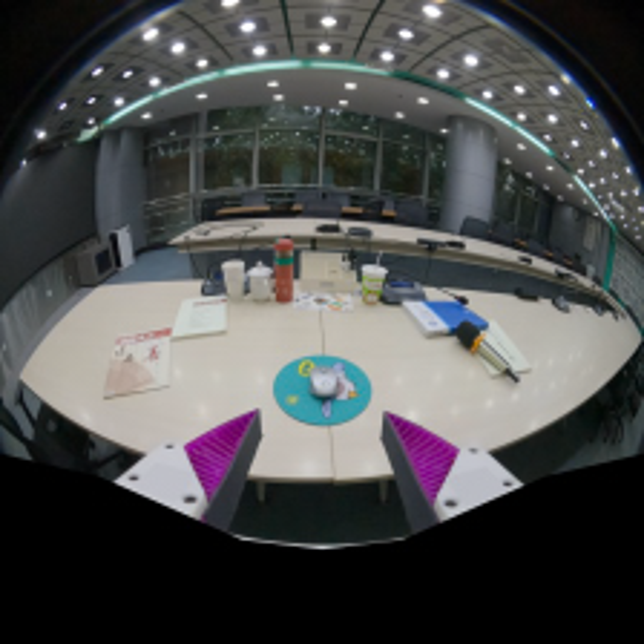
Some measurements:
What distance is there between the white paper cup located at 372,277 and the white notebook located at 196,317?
611 mm
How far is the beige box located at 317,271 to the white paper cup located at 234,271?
335 mm
